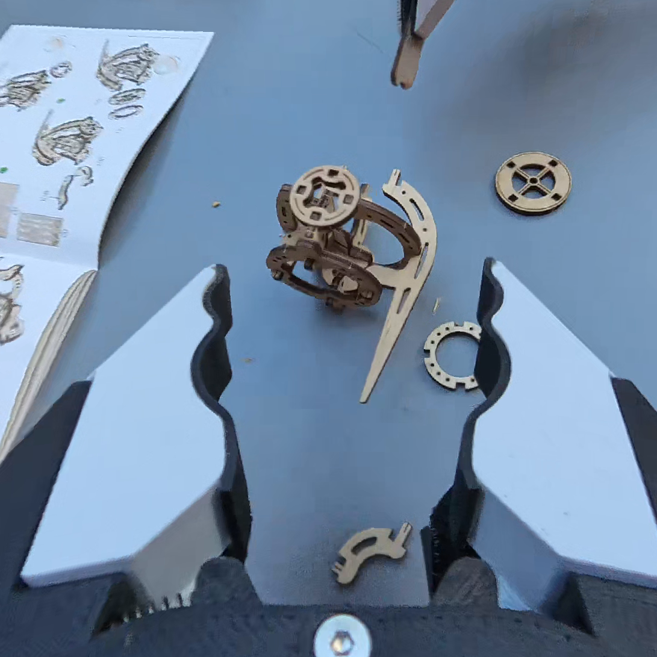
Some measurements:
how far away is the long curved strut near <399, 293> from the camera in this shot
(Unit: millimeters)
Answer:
It's roughly 160 mm from the lens.
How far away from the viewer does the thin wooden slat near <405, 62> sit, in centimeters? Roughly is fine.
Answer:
16 cm or so.
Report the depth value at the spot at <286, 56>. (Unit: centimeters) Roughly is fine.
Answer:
Looks like 25 cm.
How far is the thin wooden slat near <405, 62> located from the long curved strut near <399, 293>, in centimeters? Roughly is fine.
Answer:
approx 8 cm
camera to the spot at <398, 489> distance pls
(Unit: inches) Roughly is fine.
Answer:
About 6 in from the camera.
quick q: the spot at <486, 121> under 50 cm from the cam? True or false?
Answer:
true
